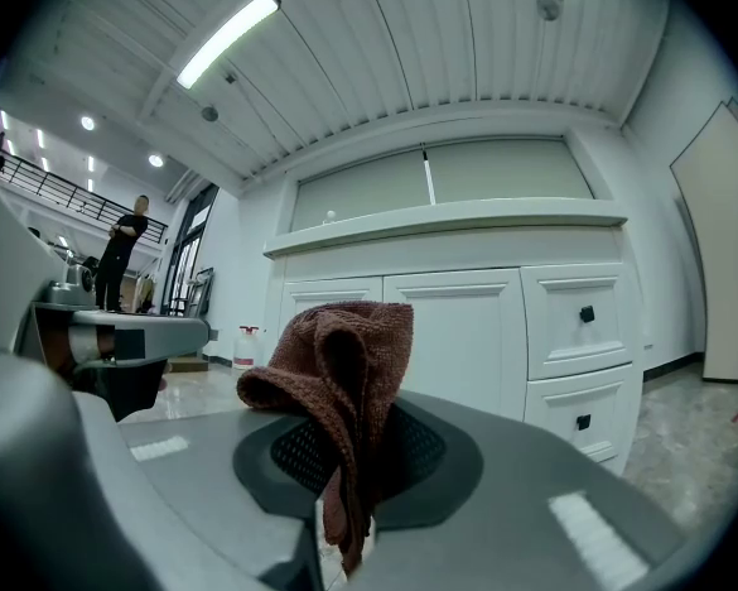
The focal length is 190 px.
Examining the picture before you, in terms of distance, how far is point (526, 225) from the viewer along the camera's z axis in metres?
0.334

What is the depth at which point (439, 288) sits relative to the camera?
382mm

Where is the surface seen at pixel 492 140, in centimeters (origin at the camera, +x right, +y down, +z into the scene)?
(136.4, -170.5, 153.2)

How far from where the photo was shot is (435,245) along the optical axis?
403 mm

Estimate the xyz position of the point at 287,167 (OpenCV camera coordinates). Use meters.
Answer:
(-1.151, -1.796, 2.259)

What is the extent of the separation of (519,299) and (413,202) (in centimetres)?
170.1

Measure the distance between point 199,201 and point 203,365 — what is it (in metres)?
5.030

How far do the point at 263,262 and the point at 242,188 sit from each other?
1.696 meters

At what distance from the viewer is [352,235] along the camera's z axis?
44.5cm

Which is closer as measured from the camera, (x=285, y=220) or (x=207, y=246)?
(x=285, y=220)

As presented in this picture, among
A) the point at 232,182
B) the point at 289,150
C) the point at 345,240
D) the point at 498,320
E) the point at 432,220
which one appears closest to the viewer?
the point at 498,320

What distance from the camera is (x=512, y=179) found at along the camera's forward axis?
1.409m

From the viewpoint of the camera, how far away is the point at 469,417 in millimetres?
63

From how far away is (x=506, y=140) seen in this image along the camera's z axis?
1.472 m

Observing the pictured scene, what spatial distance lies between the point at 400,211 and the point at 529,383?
17.63 inches

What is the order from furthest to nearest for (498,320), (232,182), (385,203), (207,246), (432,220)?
(207,246)
(232,182)
(385,203)
(432,220)
(498,320)

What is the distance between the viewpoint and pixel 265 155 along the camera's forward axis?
7.311ft

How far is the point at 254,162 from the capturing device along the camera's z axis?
230.5 cm

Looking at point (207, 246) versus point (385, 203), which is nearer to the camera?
point (385, 203)

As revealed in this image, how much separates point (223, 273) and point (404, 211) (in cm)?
303.7

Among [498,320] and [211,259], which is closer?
[498,320]

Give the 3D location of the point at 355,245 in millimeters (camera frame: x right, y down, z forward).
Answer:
(-35, -125, 469)

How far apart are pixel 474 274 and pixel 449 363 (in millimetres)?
187
